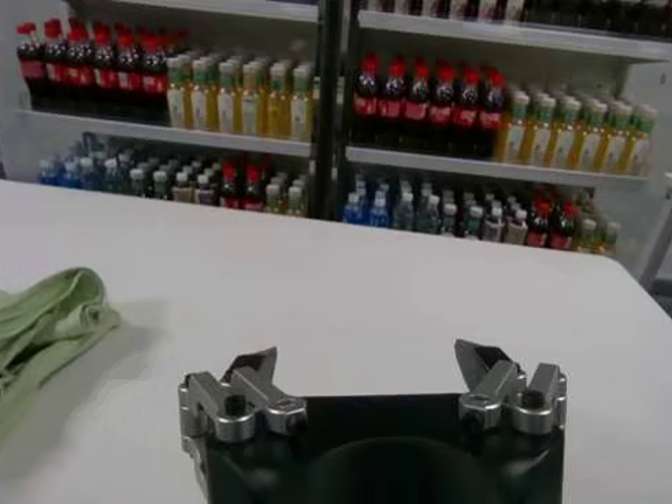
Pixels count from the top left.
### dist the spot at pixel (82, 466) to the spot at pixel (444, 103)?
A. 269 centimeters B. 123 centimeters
B

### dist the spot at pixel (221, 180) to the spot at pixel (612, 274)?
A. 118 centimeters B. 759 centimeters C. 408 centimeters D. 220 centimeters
A

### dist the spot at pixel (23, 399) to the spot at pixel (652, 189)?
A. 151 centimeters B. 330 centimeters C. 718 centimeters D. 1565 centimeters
A

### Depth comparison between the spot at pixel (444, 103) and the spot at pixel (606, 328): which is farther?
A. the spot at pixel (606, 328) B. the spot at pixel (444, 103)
B

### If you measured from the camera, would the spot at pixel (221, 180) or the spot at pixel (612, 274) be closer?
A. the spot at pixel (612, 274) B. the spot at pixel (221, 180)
A

